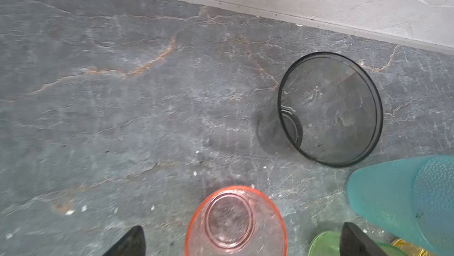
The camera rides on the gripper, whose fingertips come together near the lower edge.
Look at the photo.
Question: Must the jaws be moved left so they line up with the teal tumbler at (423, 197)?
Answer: no

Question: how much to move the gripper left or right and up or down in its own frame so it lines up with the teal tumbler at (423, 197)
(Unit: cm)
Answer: 15.1 cm to the right; 5.9 cm down

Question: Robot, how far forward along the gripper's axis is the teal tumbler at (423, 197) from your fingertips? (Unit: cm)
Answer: roughly 7.9 cm

